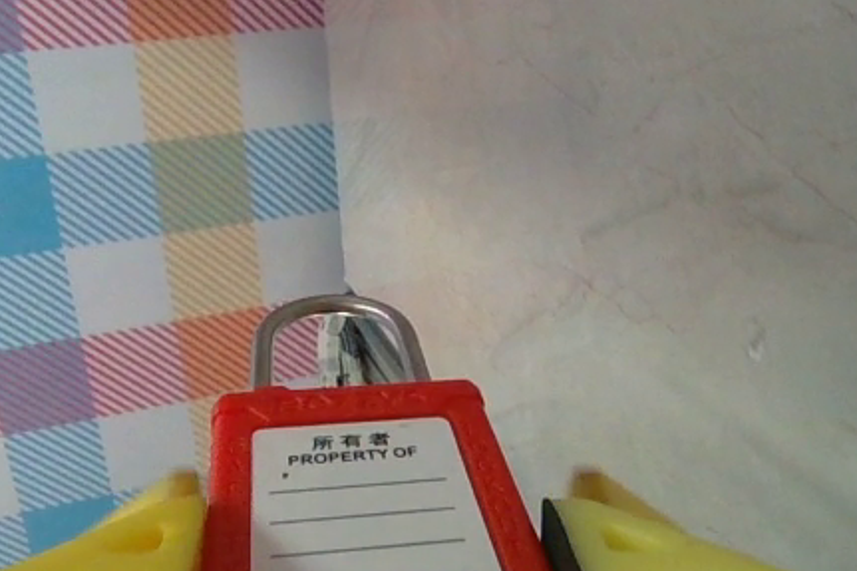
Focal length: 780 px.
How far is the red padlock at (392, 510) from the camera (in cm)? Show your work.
Real size ≈ 3.6 cm
Opposite edges: (209, 510), (523, 510)
Size in the image = 523 - 209 = 314 px
Depth = focal length * real size / size in the image = 780 * 3.6 / 314 = 8.9 cm
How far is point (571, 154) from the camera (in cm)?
30.4
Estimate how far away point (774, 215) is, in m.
0.21
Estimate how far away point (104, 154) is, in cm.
69.4
